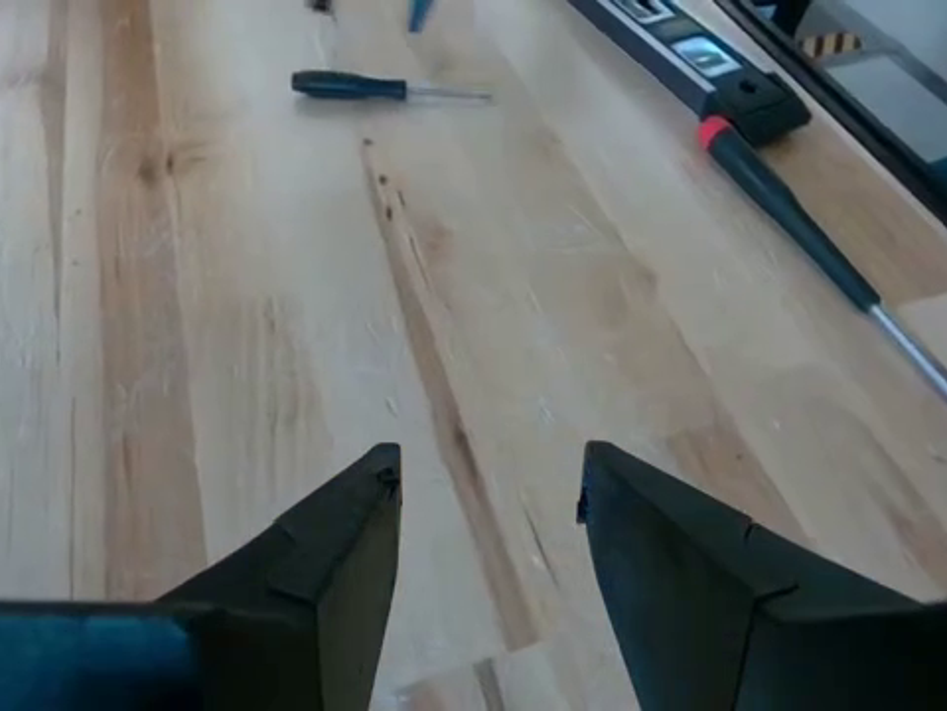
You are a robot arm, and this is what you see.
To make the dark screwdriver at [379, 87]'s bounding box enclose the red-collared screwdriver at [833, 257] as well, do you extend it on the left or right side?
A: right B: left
A
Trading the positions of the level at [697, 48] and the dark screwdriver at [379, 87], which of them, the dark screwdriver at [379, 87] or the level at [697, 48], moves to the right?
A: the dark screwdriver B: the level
A
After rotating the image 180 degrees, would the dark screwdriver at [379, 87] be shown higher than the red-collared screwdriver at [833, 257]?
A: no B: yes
A
